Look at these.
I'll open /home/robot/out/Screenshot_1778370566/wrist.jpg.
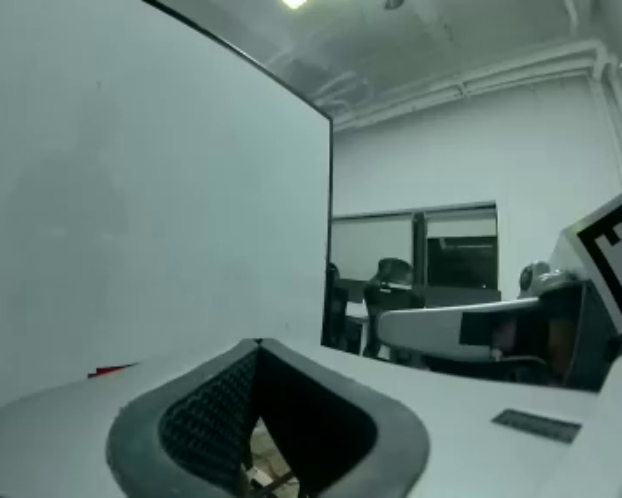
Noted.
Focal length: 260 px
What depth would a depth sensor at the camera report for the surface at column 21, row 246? 0.22 metres
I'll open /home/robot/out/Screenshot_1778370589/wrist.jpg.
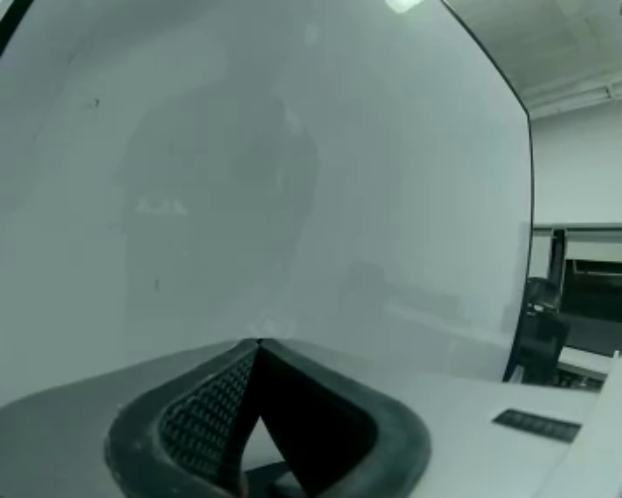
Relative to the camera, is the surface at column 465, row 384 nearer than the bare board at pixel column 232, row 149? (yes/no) no
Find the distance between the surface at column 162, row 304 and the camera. 0.18 metres
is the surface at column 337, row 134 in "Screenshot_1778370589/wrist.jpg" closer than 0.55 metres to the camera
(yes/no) yes
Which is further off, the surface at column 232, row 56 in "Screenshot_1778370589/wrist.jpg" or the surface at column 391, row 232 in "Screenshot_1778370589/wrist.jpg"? the surface at column 391, row 232 in "Screenshot_1778370589/wrist.jpg"
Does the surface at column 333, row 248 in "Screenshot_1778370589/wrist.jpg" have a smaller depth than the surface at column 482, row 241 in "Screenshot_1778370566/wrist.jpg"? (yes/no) yes
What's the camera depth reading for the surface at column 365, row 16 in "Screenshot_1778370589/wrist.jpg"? 0.26 metres
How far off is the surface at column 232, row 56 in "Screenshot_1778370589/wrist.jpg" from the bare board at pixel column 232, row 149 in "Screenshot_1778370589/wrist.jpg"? 0.09 metres
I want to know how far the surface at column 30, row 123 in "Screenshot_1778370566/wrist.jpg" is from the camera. 0.21 metres
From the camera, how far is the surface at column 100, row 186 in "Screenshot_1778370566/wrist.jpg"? 0.31 metres
